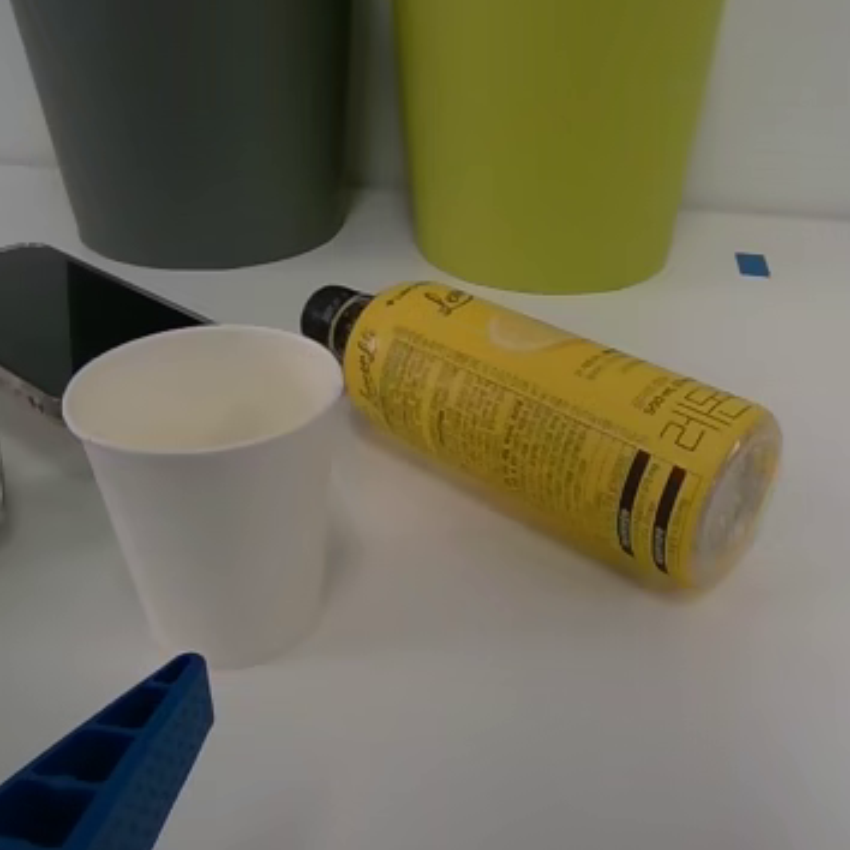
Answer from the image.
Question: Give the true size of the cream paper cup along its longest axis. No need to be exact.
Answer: About 100 mm

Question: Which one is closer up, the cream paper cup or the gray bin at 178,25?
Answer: The cream paper cup

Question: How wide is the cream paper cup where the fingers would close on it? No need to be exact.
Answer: About 62 mm

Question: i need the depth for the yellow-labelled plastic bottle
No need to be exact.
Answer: About 314 mm

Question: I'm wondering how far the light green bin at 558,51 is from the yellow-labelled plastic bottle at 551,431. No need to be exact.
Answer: About 230 mm

